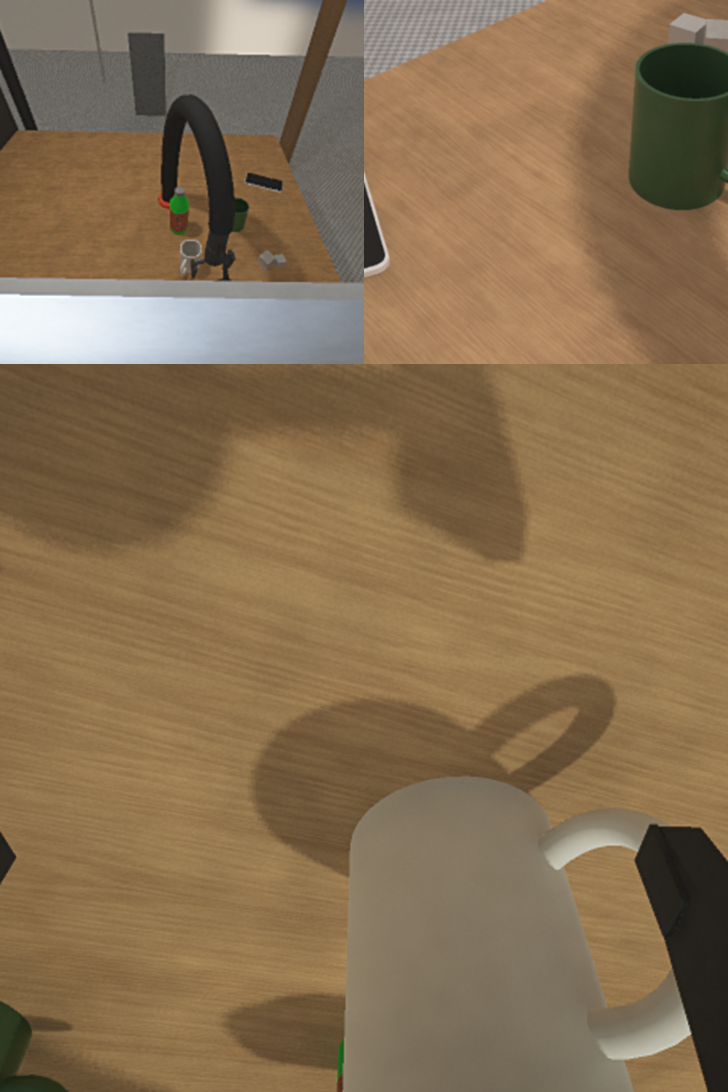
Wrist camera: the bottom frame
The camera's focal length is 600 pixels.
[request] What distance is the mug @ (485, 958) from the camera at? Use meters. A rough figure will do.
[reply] 0.13 m
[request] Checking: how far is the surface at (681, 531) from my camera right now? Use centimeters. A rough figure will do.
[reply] 13 cm
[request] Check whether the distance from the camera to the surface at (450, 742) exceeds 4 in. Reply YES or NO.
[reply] YES
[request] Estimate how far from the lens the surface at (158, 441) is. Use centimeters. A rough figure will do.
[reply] 12 cm
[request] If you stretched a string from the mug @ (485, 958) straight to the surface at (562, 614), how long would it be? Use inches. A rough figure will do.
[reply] 3 in
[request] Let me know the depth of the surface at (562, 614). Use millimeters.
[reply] 143 mm
